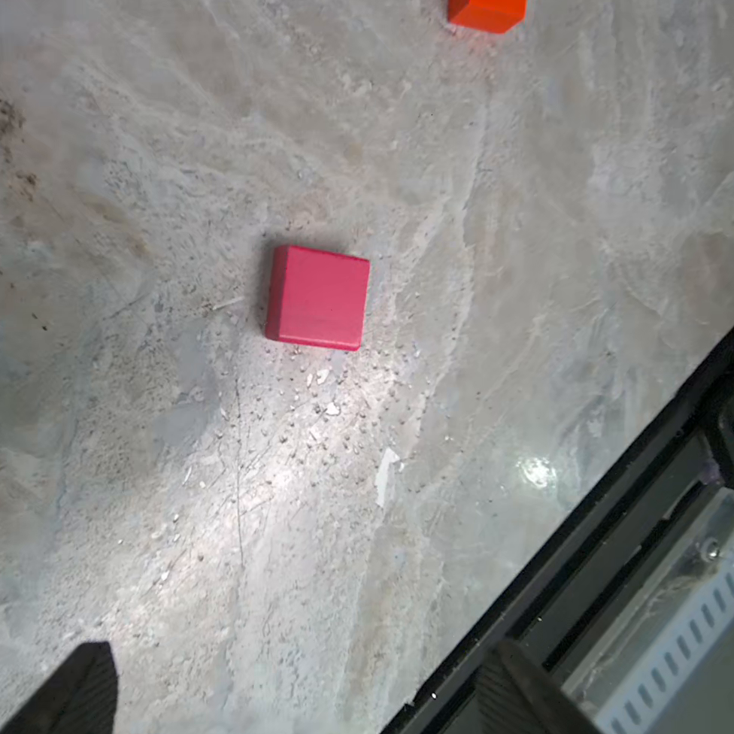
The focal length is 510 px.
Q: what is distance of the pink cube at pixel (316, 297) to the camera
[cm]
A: ~17 centimetres.
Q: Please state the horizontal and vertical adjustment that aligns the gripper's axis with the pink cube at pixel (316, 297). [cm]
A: 1 centimetre to the right, 4 centimetres up.
